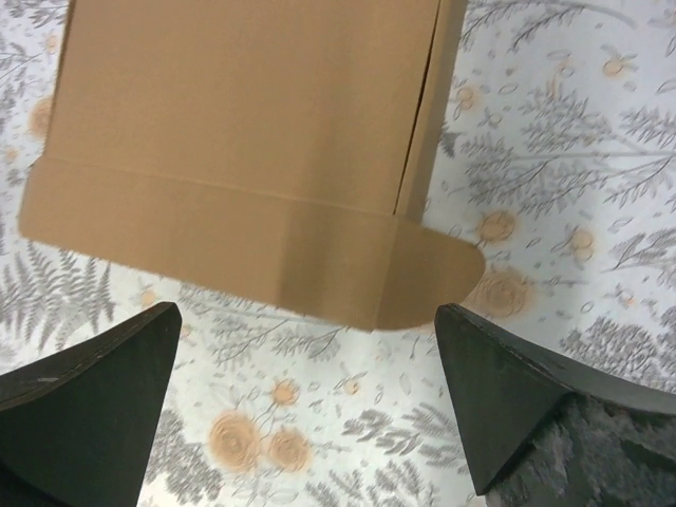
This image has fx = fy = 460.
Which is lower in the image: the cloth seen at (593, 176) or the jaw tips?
The jaw tips.
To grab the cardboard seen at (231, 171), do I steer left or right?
Left.
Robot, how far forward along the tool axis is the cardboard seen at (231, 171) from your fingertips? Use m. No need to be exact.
0.12 m.
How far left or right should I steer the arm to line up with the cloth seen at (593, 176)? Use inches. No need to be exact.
6 in to the right.
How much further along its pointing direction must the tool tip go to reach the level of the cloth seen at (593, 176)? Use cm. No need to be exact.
12 cm.
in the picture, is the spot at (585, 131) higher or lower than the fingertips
Higher.
